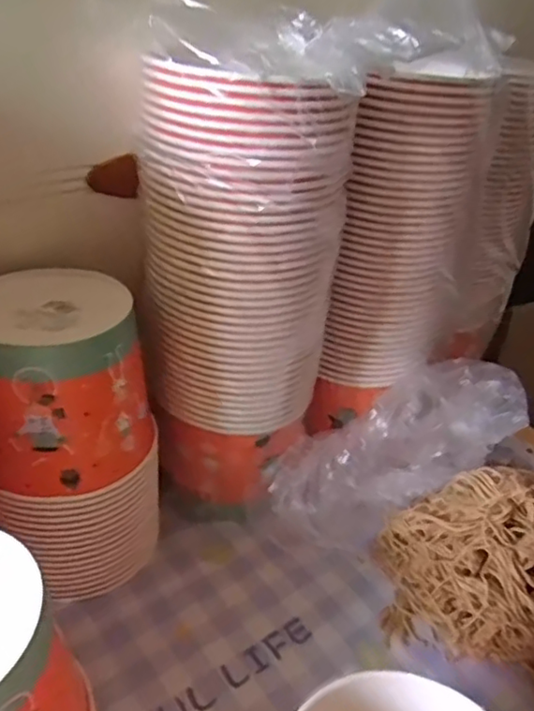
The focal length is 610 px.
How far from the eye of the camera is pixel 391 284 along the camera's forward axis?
592 millimetres

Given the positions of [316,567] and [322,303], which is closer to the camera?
[322,303]

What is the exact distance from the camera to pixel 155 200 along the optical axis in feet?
1.582

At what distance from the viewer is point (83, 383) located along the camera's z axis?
45.6 centimetres

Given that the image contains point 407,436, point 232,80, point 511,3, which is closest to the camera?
point 232,80

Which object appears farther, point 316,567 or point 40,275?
point 316,567

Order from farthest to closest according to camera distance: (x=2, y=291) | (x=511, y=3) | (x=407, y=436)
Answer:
(x=511, y=3) → (x=407, y=436) → (x=2, y=291)

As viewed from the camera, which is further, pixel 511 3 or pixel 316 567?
pixel 511 3

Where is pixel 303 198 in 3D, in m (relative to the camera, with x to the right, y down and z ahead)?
(0.027, -0.116, 0.450)

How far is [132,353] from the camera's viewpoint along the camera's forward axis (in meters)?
0.493

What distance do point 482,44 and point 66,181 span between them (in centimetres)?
37.2

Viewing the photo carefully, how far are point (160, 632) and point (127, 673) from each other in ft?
0.143

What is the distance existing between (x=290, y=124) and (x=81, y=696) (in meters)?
0.400

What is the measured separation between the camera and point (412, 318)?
0.625 meters

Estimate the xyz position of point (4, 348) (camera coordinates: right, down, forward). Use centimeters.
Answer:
(-18.6, -0.5, 43.2)

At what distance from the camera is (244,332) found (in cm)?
51.7

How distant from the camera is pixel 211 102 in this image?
406mm

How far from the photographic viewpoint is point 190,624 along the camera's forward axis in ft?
1.803

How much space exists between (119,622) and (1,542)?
0.707ft

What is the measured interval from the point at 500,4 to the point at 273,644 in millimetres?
1049

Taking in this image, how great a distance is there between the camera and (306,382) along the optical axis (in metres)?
0.594

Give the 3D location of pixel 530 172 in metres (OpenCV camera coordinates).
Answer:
(0.286, -0.198, 0.661)

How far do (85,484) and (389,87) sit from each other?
0.407 metres
